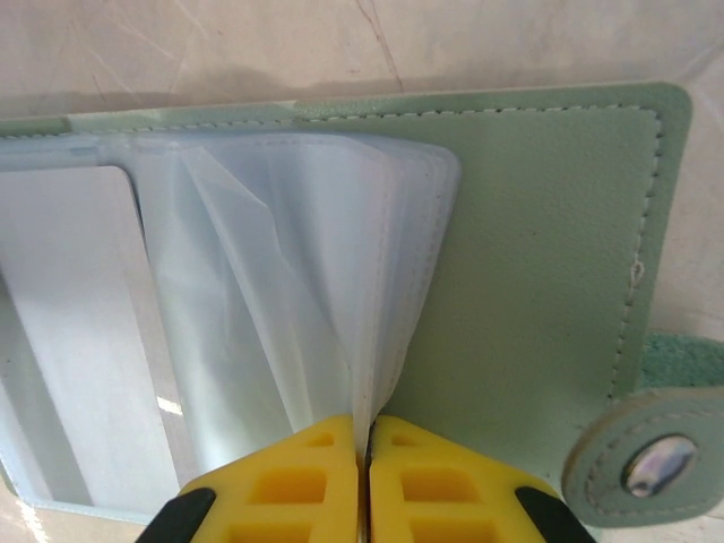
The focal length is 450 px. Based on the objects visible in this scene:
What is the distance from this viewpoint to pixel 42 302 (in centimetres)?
9.5

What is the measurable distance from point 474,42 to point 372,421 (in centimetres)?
6.7

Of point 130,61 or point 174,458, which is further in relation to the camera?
point 174,458

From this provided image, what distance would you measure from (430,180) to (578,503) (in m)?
0.064

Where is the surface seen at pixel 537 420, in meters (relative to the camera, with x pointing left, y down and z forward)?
(-0.035, 0.029, 0.086)

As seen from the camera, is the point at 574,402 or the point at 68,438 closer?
the point at 574,402

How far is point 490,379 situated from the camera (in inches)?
3.39

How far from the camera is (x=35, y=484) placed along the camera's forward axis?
118 mm

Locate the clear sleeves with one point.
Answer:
[327,249]

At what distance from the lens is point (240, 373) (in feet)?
0.298

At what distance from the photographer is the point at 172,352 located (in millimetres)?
93

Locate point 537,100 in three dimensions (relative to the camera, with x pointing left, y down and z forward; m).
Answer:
(-0.028, -0.027, 0.069)

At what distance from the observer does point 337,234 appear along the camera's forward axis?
7.4 centimetres

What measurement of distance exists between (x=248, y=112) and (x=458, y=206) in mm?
41

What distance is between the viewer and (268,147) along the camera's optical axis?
0.074 metres

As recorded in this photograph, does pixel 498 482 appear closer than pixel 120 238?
Yes

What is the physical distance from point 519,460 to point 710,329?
0.140 feet

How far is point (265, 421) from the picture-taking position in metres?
0.094
